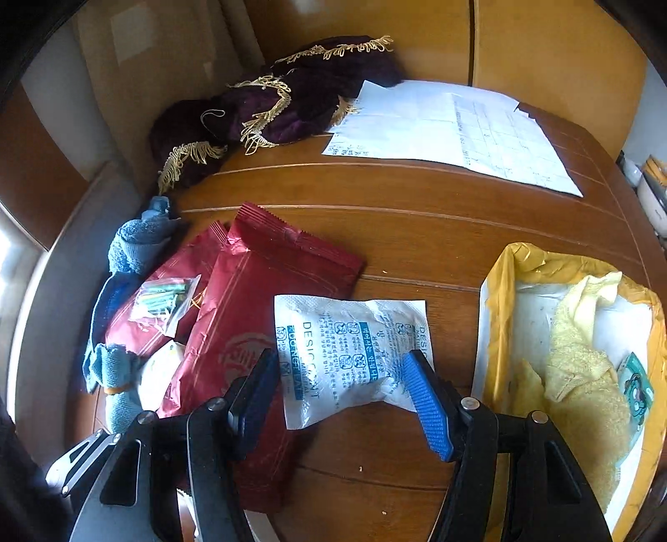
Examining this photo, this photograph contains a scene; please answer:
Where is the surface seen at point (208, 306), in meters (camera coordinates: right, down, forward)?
(-0.068, 0.010, 0.120)

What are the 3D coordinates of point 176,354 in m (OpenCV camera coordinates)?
(-0.109, 0.045, 0.142)

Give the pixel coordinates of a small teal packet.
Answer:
(636, 388)

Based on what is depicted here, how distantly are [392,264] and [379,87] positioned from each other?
338mm

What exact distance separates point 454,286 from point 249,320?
130mm

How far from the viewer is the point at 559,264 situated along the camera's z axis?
106 millimetres

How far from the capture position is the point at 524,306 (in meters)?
0.133

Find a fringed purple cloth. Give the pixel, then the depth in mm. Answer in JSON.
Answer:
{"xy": [284, 104], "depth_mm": 246}

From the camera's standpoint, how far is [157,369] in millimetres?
138

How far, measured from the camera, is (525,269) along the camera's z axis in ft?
0.370

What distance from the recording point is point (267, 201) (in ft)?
0.750

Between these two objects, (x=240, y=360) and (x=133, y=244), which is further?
(x=133, y=244)

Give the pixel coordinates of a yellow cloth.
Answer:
[580,367]

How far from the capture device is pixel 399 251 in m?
0.180

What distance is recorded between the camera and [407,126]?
260 millimetres

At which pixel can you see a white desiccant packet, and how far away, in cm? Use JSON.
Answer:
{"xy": [354, 346], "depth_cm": 11.6}

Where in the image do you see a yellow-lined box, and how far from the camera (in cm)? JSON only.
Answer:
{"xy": [500, 300], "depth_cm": 10.0}

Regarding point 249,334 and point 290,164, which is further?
point 290,164

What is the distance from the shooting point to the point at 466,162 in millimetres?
214

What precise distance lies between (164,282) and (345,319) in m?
0.147

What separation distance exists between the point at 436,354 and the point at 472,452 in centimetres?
9.5

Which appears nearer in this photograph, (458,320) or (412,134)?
(458,320)
